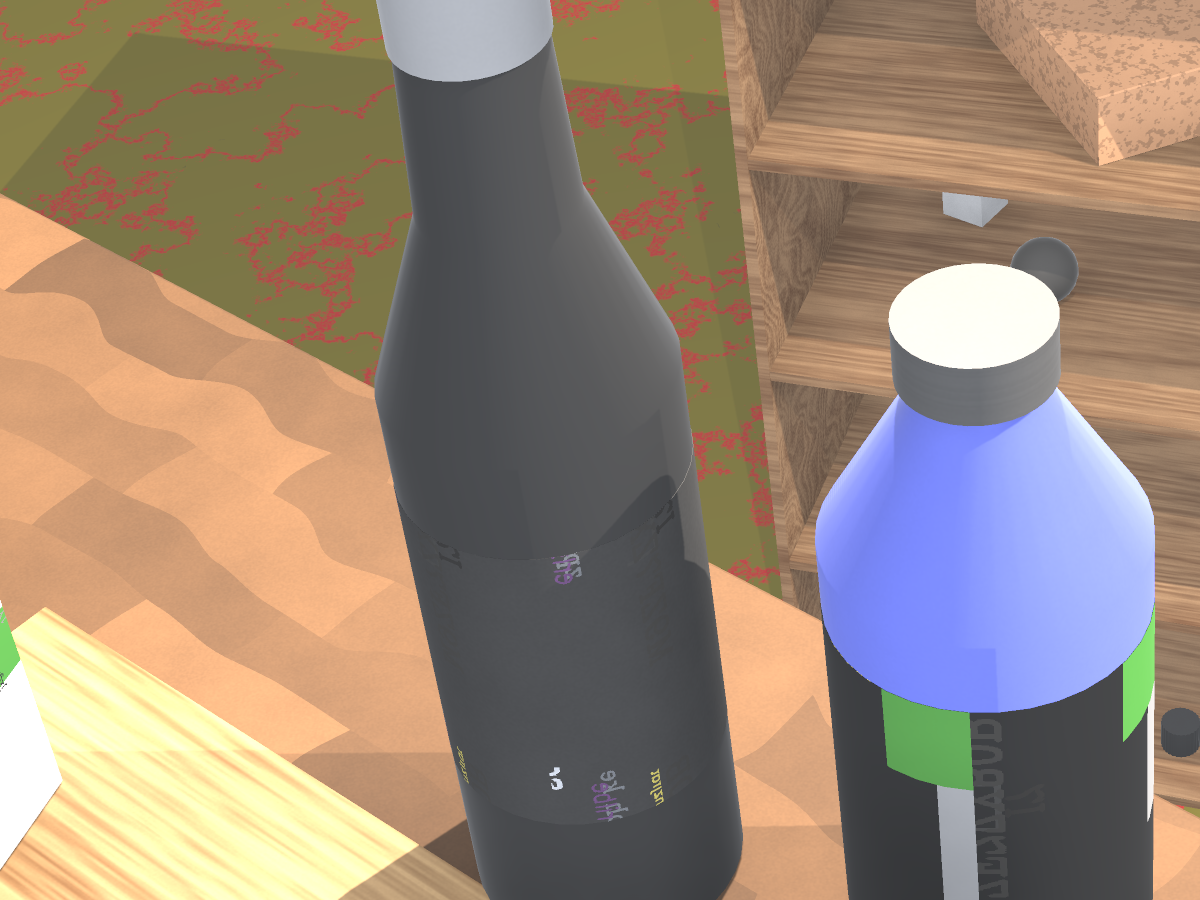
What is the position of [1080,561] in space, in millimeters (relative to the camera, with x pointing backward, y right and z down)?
(-522, 86, 20)

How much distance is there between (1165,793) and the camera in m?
1.81

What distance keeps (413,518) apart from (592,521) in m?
0.04

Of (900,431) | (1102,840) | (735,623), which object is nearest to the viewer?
(900,431)

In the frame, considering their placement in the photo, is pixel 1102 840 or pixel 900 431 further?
pixel 1102 840

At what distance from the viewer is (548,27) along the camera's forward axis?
1.668ft

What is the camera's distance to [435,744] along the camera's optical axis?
68.4cm

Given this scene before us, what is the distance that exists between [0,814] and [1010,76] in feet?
3.53

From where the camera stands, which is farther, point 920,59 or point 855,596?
point 920,59

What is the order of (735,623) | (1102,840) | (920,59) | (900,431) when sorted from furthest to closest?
(920,59) > (735,623) > (1102,840) > (900,431)

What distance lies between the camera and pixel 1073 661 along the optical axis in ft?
1.73

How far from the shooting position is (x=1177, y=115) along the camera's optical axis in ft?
5.10

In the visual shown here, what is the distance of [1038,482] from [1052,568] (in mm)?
16

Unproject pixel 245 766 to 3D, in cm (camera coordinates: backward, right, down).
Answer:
(-68.4, -8.3, 7.4)

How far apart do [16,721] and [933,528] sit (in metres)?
0.24

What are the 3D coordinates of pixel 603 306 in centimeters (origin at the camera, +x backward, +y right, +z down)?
(-53.7, 0.1, -2.6)

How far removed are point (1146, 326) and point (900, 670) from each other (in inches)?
46.86

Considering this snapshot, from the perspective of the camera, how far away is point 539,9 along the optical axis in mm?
503

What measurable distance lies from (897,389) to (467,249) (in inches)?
3.21

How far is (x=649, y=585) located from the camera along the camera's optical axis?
0.57m

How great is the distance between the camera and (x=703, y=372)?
2197 mm

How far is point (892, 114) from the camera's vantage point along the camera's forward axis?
1618mm

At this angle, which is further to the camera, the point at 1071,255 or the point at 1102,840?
the point at 1071,255
